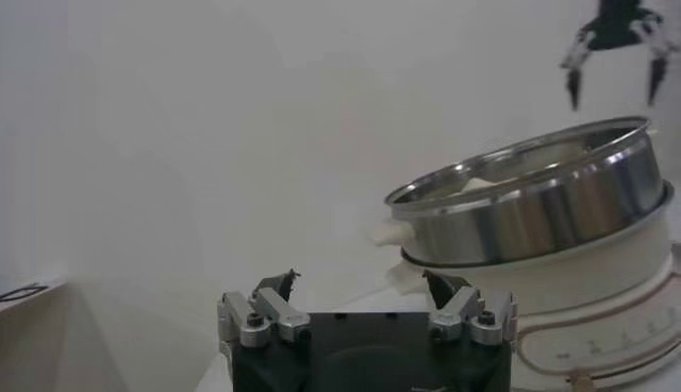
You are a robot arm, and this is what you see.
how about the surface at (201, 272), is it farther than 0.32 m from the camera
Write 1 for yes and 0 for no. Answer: 1
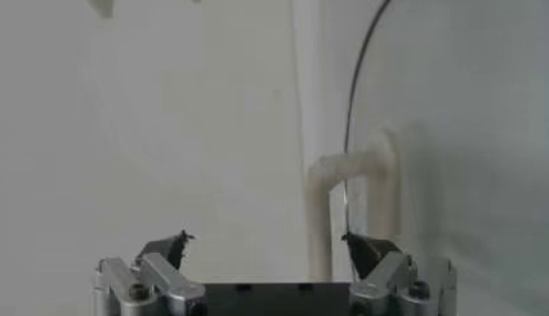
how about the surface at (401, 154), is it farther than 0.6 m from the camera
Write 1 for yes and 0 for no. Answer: 0
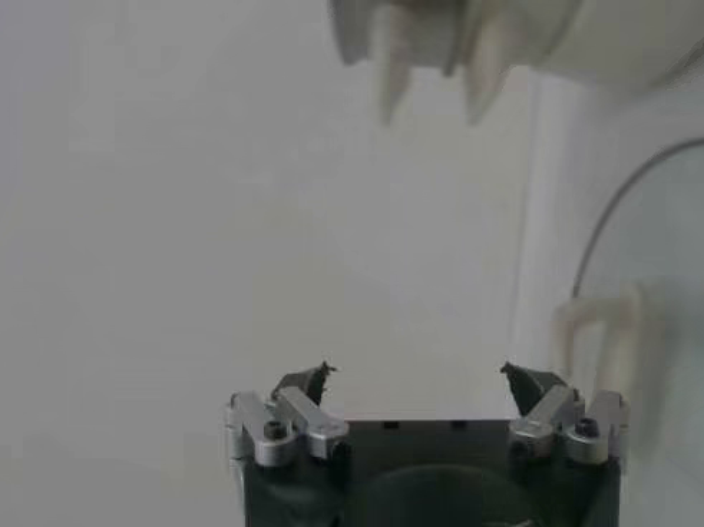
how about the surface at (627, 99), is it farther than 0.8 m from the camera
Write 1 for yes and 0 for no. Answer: 0
